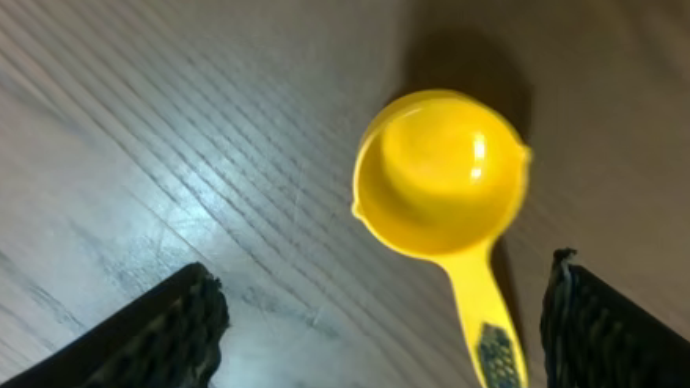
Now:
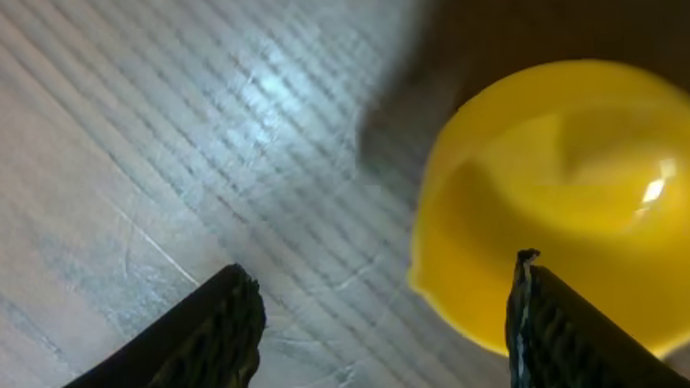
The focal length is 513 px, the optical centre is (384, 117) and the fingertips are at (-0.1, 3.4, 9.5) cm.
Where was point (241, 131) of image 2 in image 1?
[243, 153]
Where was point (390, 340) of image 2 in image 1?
[342, 287]
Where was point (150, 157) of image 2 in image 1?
[178, 175]
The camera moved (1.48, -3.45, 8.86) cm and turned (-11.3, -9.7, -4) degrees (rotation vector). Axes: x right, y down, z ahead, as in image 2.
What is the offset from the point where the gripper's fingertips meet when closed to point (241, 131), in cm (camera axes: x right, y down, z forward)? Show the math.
Same point in image 1: (243, 153)
Lens distortion: small
Without the rotation = (243, 153) rotated by (11.3, 9.7, 4) degrees = (334, 45)
Disparity in x = 334 - 241 = 93 px
Pixels from centre = 334 - 384 = -50 px
Depth = (focal length * move right - pixels from centre * move ahead) / disparity = (513 * 1.48 - (-50) * 8.86) / 93 = (759.24 - (-443)) / 93 = 1202.24 / 93 = 12.9 cm
Right of the camera = (x - centre x) * depth / focal length = (241 - 384) * 12.9 / 513 = -3.6 cm
Down from the camera = (y - centre y) * depth / focal length = (131 - 117) * 12.9 / 513 = 0.4 cm
Offset = (right, down, depth) - fingertips = (-3.6, 0.4, 12.9) - (-0.1, 3.4, 9.5) = (-3.5, -3.0, 3.4) cm
Would closing now pinch that exact spot? no
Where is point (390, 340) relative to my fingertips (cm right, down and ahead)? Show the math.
Same point in image 1: (342, 287)
Lens distortion: small
Without the rotation = (342, 287) rotated by (11.3, 9.7, 4) degrees = (421, 180)
Disparity in y = 180 - 340 = -160 px
Pixels from centre = 180 - 117 = 63 px
Depth = (focal length * move down - pixels from centre * move ahead) / disparity = (513 * (-3.45) - 63 * 8.86) / (-160) = (-1769.85 - 558.18) / (-160) = -2328.03 / (-160) = 14.6 cm
Right of the camera = (x - centre x) * depth / focal length = (390 - 384) * 14.6 / 513 = 0.2 cm
Down from the camera = (y - centre y) * depth / focal length = (340 - 117) * 14.6 / 513 = 6.3 cm
Offset = (right, down, depth) - fingertips = (0.2, 6.3, 14.6) - (-0.1, 3.4, 9.5) = (0.3, 2.9, 5.1) cm
Would closing now pinch that exact spot? no
